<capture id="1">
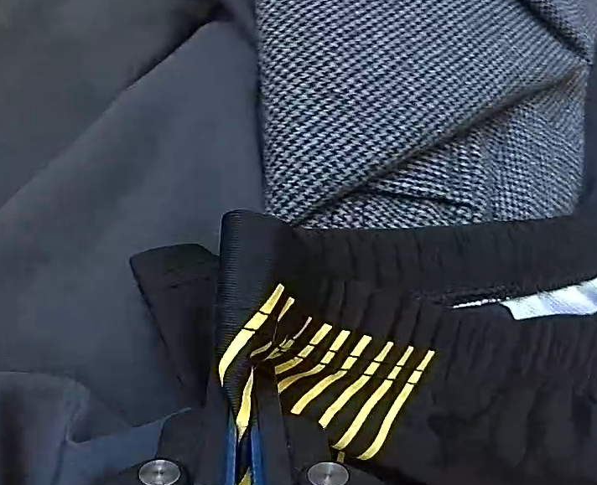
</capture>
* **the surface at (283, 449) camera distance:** 81mm
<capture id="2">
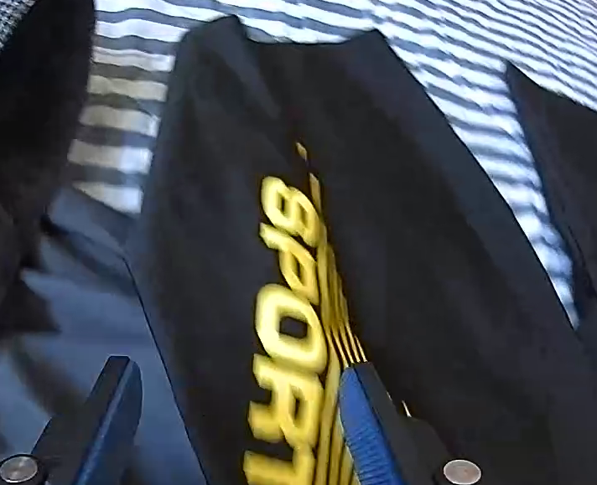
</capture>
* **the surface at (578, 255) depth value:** 311mm
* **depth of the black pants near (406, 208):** 259mm
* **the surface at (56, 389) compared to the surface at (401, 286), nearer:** The surface at (56, 389)
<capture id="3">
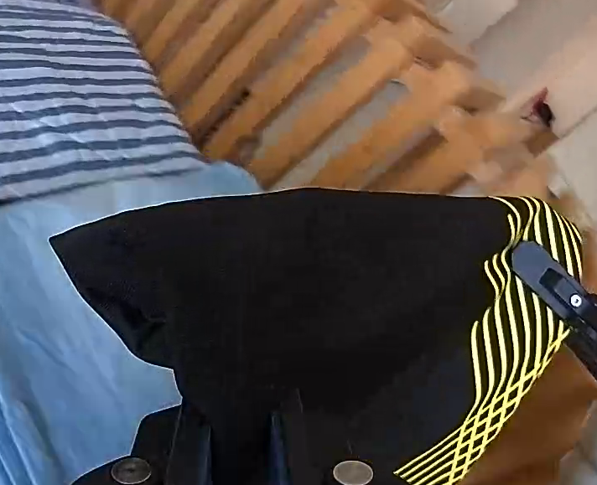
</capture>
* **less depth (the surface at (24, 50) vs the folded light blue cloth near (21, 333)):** The folded light blue cloth near (21, 333)
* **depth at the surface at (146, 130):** 502mm
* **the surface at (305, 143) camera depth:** 480mm
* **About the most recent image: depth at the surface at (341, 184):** 464mm
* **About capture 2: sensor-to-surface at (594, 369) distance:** 274mm
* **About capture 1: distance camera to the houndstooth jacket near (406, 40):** 150mm
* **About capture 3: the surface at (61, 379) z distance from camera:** 242mm
